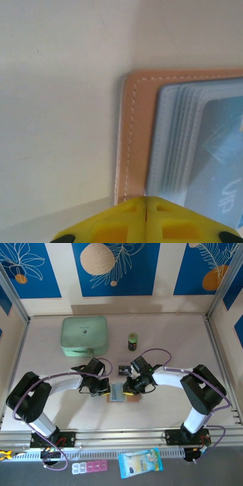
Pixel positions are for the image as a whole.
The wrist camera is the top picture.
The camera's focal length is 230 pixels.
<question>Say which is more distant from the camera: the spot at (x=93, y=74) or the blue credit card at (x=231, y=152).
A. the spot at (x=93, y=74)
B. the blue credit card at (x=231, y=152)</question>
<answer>B.</answer>
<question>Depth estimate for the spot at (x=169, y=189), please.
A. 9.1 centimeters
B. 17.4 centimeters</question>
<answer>A.</answer>
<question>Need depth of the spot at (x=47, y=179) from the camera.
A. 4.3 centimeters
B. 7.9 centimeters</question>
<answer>B.</answer>
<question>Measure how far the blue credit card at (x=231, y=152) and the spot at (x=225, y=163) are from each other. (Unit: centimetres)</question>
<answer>0.6 centimeters</answer>
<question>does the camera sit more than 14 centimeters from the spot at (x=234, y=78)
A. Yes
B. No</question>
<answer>B.</answer>
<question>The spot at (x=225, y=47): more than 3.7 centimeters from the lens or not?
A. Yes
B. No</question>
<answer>A.</answer>
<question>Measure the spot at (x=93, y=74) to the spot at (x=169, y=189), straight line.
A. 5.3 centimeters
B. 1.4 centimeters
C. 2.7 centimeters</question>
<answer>A.</answer>
